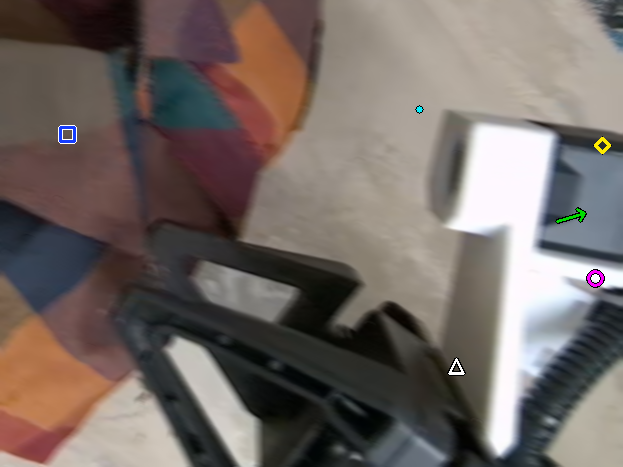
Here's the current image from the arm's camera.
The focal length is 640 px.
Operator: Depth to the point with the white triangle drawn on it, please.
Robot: 231 mm.
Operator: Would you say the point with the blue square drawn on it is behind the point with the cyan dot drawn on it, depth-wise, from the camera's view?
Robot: No.
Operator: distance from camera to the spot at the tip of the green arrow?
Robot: 216 mm.
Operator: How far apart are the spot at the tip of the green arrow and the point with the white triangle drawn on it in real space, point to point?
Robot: 53 mm.
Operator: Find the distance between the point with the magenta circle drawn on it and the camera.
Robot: 224 mm.
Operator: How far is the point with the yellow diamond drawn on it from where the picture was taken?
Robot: 213 mm.
